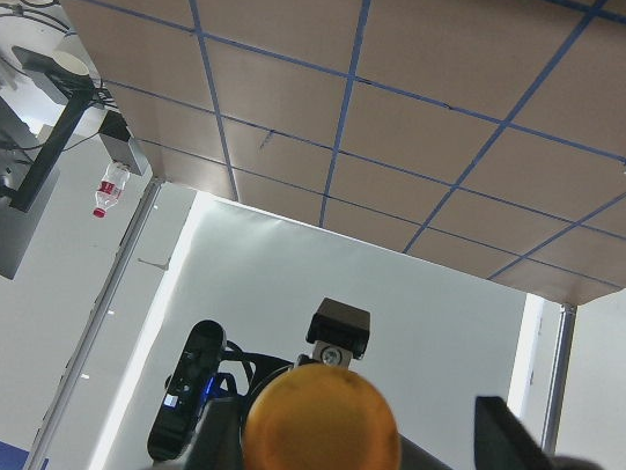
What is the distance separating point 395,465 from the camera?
15.1cm

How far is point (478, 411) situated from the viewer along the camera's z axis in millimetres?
146

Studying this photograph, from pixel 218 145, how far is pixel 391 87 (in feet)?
1.666

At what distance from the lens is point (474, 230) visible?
1.197m

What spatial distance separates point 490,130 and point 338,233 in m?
0.706

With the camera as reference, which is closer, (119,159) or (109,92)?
(109,92)

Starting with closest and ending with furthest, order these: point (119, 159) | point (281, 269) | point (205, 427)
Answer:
1. point (205, 427)
2. point (119, 159)
3. point (281, 269)

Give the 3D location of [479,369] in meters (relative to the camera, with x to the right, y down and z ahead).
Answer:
(0.689, 0.558, 2.232)

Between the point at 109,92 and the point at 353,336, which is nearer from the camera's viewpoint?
the point at 353,336

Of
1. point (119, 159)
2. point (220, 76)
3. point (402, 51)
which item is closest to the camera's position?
point (402, 51)

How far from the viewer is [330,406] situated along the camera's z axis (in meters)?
0.155

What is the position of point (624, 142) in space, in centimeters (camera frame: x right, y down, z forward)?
(44.0, -13.0, 75.7)

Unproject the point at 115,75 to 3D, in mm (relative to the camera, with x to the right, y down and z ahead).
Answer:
(-379, -305, 1028)

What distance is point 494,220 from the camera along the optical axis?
111.6 cm

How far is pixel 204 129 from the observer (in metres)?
1.124

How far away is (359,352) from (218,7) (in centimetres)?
63.6

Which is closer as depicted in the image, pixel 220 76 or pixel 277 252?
pixel 220 76

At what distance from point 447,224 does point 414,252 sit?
25.1 cm

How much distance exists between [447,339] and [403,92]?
1655 mm

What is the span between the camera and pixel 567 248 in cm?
113.5

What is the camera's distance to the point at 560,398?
144.1 centimetres

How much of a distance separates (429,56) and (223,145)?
58.6 cm

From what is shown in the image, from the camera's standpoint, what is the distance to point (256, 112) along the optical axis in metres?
0.993
